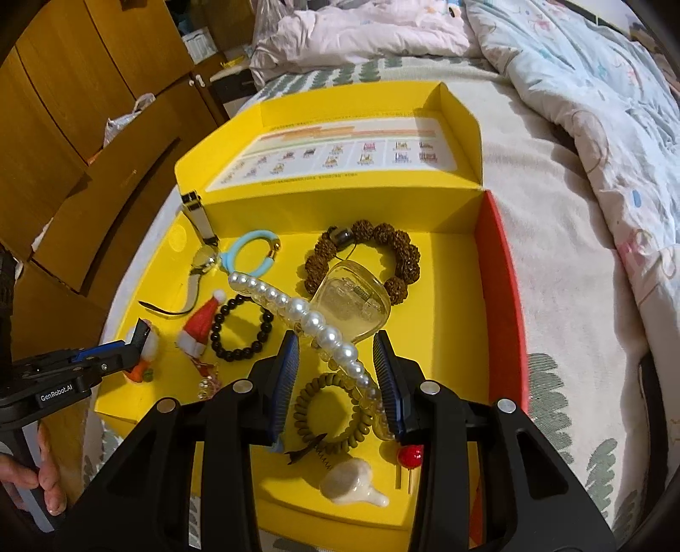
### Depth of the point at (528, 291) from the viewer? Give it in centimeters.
18.0 cm

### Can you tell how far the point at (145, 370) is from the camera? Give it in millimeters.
177 mm

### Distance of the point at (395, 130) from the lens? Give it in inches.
11.5 in

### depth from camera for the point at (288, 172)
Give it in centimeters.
25.9 cm

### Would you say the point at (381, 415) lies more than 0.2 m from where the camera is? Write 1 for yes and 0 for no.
0

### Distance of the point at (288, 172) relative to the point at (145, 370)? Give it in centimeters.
24.2 cm

